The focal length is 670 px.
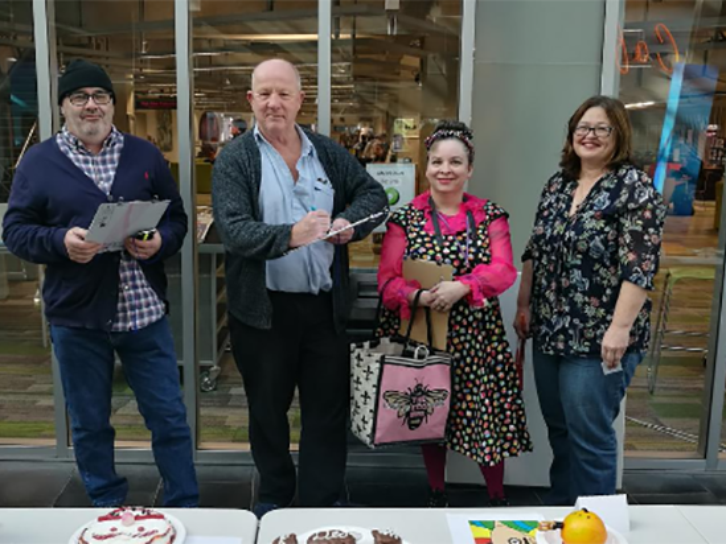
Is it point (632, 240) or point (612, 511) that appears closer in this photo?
point (612, 511)

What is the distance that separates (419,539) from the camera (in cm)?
137

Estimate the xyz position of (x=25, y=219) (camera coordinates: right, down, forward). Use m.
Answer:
(-1.17, -0.18, 2.28)

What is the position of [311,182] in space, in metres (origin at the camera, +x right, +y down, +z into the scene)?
(-0.19, -0.32, 2.41)

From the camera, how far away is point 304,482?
8.64 feet

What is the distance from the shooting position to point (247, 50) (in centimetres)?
449

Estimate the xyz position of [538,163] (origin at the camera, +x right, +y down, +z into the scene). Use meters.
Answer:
(0.81, -0.51, 3.10)

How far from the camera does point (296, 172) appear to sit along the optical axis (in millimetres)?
2429

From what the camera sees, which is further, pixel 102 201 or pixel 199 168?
pixel 199 168

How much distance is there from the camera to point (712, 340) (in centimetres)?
340

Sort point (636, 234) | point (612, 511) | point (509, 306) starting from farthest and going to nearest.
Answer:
point (509, 306) → point (636, 234) → point (612, 511)

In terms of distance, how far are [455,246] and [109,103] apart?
1356mm

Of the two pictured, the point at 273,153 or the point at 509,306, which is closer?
the point at 273,153

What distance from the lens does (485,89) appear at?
3079 millimetres

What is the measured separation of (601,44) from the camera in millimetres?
3013

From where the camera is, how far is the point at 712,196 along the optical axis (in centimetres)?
351

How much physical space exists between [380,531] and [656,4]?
3234mm

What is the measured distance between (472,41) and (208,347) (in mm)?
2343

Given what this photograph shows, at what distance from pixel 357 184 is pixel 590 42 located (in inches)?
53.6

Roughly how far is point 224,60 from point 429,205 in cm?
228

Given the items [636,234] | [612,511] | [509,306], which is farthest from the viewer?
[509,306]

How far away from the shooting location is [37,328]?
4056mm

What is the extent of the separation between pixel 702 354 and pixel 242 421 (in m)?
2.87
